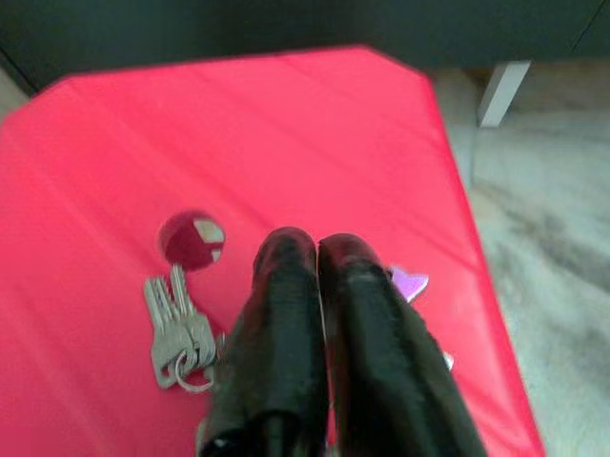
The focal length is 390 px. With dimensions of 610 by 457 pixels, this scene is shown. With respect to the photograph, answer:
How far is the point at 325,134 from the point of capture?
187 millimetres

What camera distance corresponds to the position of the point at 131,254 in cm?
16.7

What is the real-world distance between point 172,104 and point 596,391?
61.2cm

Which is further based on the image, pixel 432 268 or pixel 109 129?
pixel 109 129

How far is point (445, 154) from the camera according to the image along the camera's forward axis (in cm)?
17.9

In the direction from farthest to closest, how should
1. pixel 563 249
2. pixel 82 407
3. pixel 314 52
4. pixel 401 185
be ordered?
pixel 563 249
pixel 314 52
pixel 401 185
pixel 82 407

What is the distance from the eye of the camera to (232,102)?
0.204 metres

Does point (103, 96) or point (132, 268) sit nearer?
point (132, 268)

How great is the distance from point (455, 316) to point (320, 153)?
93 mm

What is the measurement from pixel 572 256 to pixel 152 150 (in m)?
0.640

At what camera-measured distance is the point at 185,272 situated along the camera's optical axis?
0.519 feet

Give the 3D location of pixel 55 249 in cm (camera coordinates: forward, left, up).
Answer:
(17.1, 11.1, -1.0)

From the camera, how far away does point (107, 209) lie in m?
0.181

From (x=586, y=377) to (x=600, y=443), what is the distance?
0.248 feet

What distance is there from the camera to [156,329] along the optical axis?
143 millimetres

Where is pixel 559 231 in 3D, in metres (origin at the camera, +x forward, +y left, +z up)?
(0.612, -0.415, -0.008)

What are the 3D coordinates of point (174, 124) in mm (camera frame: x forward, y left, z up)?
(203, 68, 54)

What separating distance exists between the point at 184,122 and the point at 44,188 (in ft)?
0.253

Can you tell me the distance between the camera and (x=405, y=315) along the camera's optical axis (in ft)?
0.203

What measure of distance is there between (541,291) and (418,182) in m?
0.516

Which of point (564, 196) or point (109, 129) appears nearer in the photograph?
point (109, 129)

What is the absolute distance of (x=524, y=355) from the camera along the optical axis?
527 mm

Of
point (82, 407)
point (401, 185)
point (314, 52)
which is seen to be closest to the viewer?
point (82, 407)
